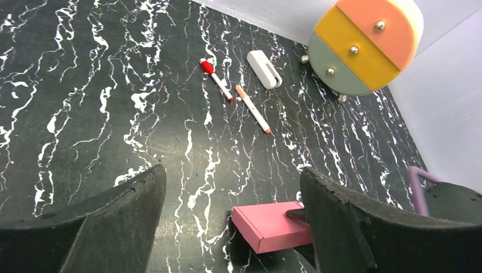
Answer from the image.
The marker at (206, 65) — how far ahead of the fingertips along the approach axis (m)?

0.368 m

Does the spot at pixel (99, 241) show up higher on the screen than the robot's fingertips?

no

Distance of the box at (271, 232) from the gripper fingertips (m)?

0.218 m

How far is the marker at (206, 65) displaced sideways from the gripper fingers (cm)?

left by 6.1 cm

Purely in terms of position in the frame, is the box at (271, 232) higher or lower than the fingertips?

lower

